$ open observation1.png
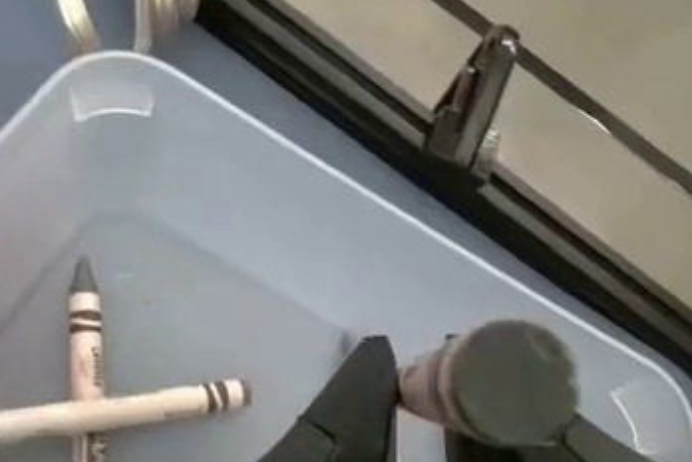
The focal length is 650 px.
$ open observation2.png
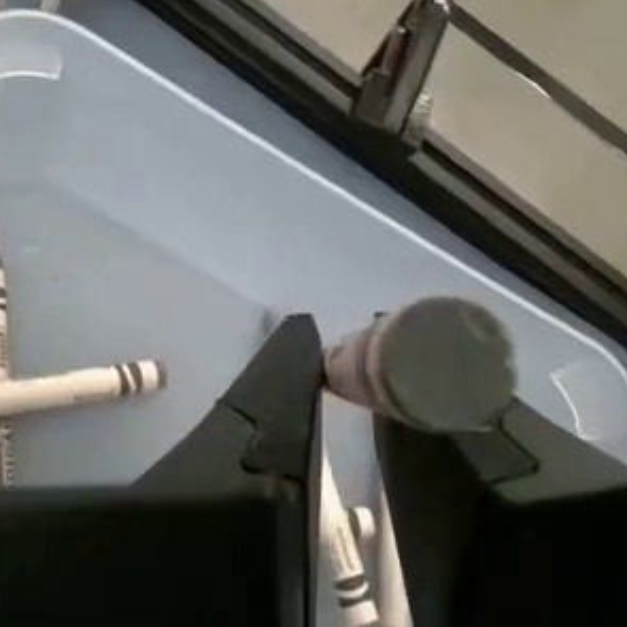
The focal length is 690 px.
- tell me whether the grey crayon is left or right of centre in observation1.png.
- Right.
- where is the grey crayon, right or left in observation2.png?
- Right.
